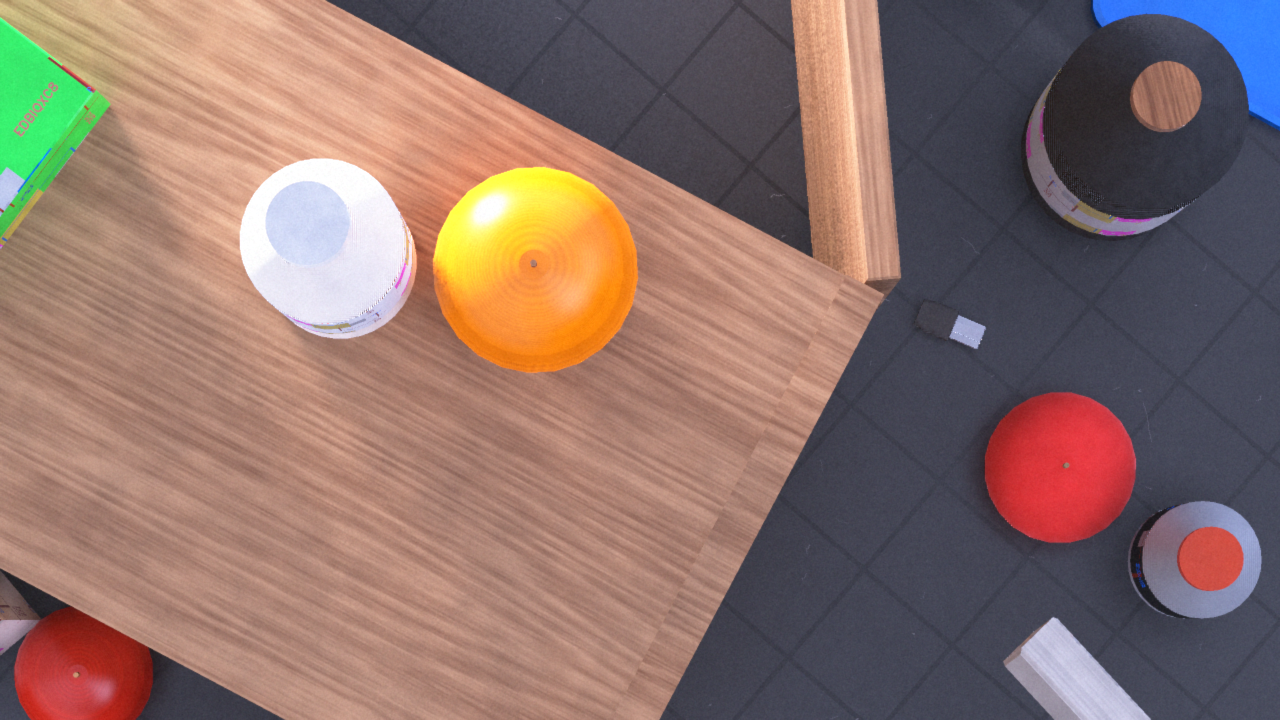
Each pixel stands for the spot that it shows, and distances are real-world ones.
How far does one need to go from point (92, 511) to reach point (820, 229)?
548mm

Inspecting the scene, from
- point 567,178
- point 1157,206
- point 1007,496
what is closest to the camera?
point 567,178

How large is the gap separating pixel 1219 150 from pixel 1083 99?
0.065 metres

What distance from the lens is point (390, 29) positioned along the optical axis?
2875 millimetres

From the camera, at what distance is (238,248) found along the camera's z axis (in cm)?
229.8

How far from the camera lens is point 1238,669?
286.1cm

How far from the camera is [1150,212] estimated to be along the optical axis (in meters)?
2.669

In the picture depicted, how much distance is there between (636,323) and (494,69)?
596 millimetres

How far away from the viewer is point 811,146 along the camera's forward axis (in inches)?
108.72

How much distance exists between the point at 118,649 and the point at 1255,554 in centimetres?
54.5

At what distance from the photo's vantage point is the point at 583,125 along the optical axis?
2.873 m

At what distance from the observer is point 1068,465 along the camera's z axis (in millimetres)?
2788

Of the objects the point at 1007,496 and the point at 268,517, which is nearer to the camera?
the point at 268,517

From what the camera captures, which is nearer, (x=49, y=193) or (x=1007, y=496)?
(x=49, y=193)

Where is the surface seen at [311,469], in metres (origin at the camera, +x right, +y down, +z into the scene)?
(-0.129, 0.043, 2.294)

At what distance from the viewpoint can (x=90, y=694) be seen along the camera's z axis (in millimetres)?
2801

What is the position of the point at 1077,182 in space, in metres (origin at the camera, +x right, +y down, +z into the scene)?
(0.199, -0.081, 2.665)
